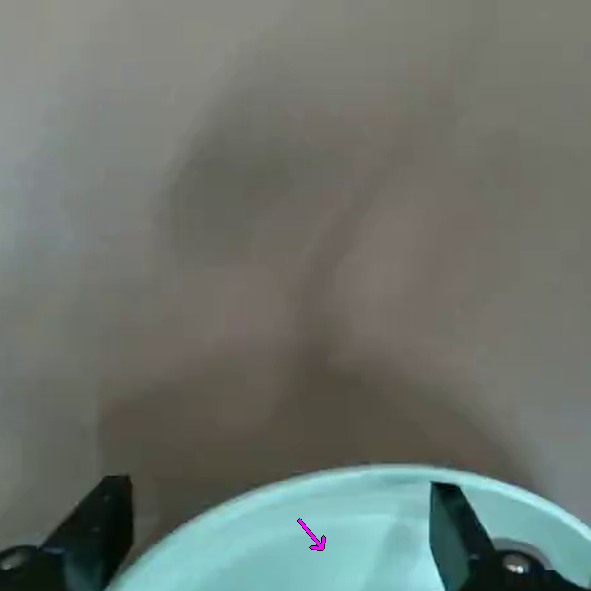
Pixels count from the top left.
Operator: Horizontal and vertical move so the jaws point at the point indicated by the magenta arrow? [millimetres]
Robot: 12 mm to the right, then 18 mm down.
